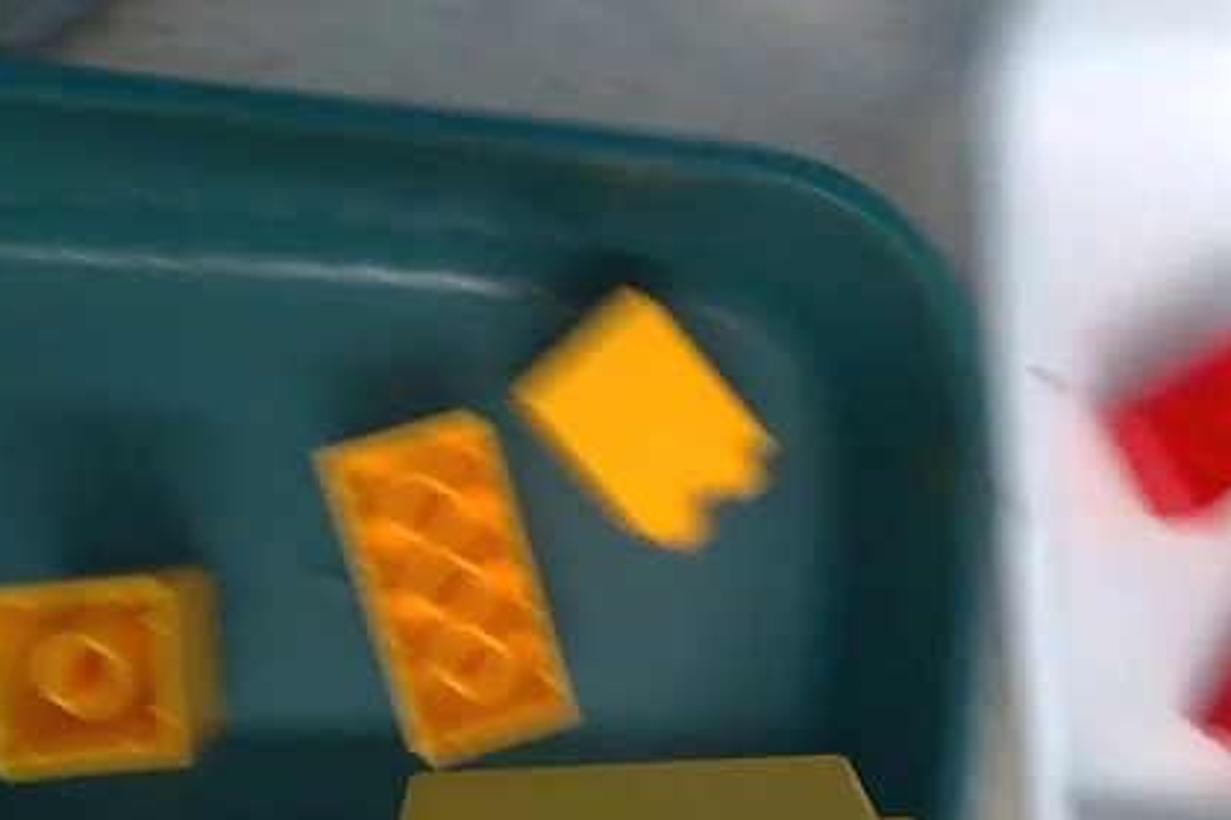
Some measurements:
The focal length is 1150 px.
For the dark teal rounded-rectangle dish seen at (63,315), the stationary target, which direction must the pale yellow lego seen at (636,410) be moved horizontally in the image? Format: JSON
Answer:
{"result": "left"}
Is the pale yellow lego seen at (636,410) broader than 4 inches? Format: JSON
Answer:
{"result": false}
